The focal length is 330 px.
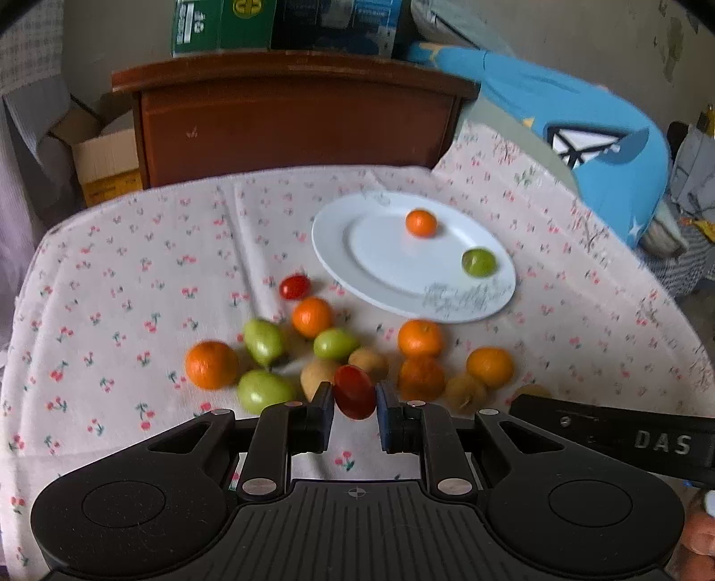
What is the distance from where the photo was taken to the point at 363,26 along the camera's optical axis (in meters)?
0.446

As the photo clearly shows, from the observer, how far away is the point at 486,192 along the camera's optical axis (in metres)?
0.428

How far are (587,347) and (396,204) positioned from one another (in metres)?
0.261

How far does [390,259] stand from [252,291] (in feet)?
0.421

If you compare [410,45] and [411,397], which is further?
[410,45]

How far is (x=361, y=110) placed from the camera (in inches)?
15.24

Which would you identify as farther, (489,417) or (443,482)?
(489,417)

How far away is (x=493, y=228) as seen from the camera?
1.320 ft

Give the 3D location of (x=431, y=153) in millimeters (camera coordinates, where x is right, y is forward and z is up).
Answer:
(116, 479, 247)

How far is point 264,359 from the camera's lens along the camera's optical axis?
199 mm

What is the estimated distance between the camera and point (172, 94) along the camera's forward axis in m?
0.276

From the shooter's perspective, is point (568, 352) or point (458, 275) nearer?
point (568, 352)

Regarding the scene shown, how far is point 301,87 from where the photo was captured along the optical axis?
13.16 inches

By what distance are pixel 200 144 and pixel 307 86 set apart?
0.484ft

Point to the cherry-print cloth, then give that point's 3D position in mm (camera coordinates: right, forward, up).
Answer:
(133,269), at (-204, 251, 36)

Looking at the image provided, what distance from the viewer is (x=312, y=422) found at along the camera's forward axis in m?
0.102

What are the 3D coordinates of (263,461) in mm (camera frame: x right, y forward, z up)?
(-22, 70, -35)

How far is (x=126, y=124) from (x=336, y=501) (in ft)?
2.385
